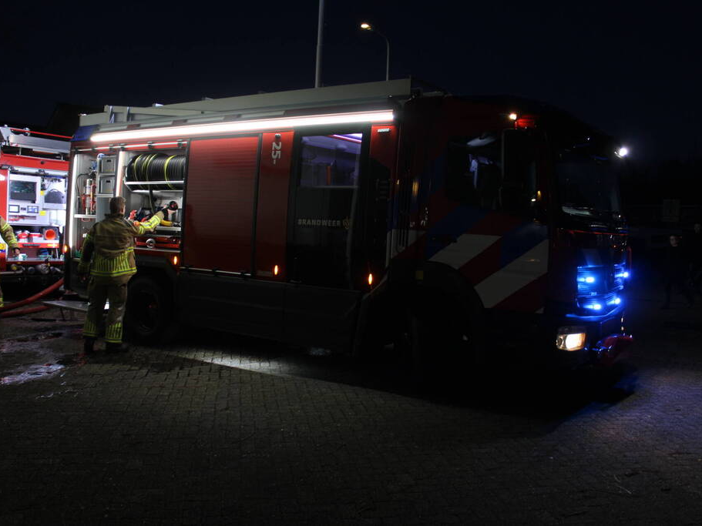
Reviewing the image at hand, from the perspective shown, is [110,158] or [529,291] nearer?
[529,291]

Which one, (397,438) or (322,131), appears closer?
(397,438)

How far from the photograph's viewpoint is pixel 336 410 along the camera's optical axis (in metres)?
5.79

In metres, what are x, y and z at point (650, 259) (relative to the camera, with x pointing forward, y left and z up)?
(16.56, -7.45, 0.08)

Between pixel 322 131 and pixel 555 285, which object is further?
pixel 322 131

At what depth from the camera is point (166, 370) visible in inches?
280

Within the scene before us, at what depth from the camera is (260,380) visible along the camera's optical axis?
6.72 m

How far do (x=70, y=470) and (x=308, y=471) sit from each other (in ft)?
5.04

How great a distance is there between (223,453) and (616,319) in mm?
3822

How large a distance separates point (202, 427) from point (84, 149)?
5.67m

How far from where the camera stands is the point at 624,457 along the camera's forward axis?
15.7ft

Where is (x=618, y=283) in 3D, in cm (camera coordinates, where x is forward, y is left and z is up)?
(628, -252, -19)

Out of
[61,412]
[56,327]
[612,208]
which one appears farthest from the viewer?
[56,327]

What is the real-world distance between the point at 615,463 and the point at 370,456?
171 cm

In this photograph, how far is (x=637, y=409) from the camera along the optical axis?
6040 millimetres

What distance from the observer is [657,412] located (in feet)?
19.5

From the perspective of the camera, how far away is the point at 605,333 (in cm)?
591

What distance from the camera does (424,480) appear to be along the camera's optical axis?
4250mm

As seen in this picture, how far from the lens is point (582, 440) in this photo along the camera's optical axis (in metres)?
5.15

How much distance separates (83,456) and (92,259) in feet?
12.7

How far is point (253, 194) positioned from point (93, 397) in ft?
8.97

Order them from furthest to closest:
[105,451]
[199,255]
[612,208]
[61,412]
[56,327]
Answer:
[56,327] → [199,255] → [612,208] → [61,412] → [105,451]

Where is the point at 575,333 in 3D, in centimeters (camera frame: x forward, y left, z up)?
(557, -188, -59)
